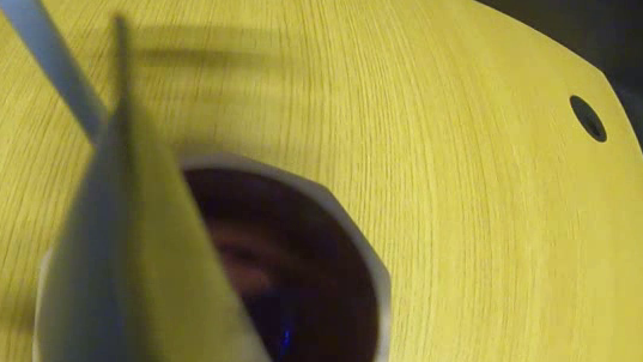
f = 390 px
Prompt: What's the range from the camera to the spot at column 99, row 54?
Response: 0.206 m

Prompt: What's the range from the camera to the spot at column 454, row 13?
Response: 0.336 m

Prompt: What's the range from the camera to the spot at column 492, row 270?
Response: 0.219 m

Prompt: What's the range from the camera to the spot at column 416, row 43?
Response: 0.287 m

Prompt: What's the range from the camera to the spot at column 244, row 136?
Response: 0.205 m

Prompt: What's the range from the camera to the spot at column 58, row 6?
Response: 0.219 m

